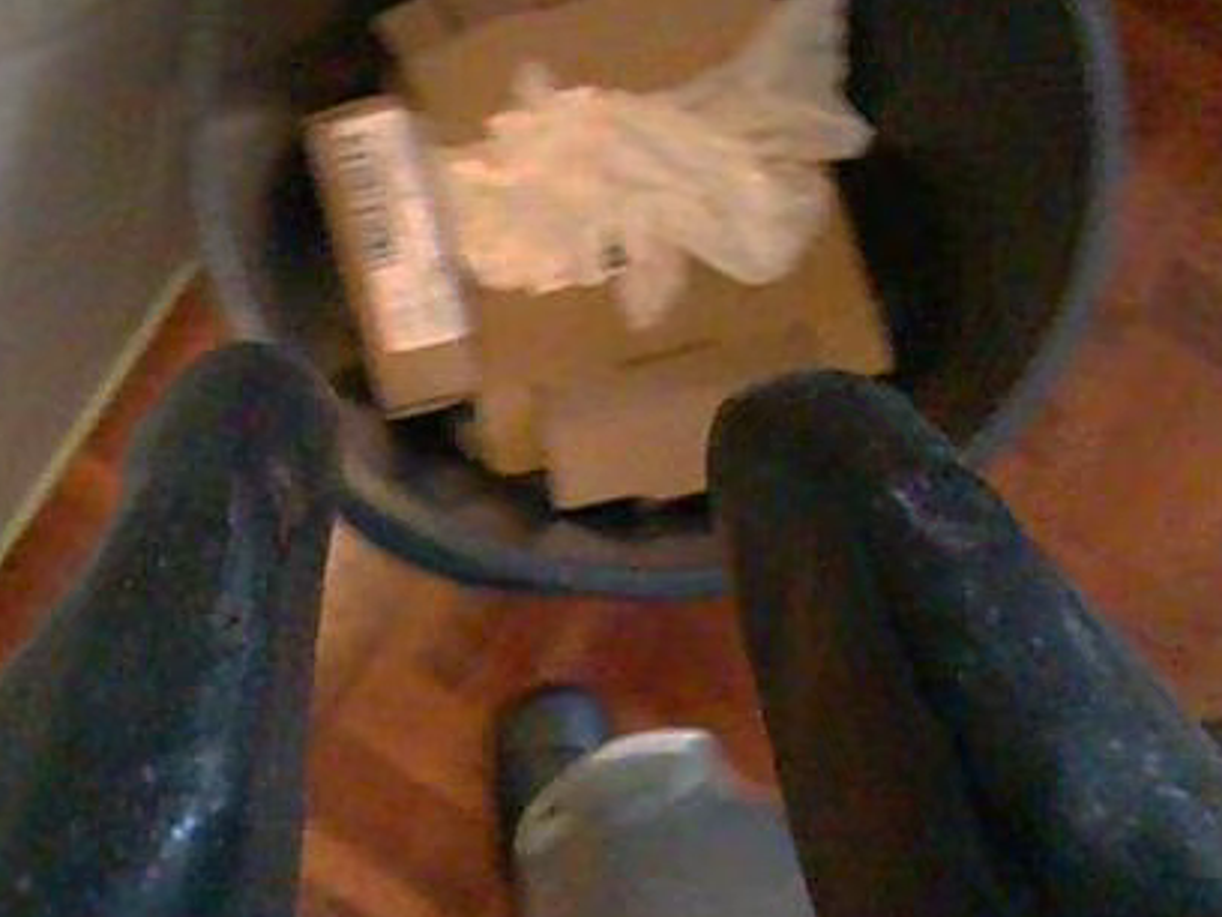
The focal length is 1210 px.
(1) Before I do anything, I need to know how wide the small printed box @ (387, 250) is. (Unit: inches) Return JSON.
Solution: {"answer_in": 1.8}
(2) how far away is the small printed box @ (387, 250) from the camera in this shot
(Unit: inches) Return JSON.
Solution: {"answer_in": 18.5}
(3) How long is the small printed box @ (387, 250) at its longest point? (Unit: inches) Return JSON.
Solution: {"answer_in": 4.9}
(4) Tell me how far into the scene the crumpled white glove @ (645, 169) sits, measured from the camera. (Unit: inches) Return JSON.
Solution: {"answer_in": 18.7}
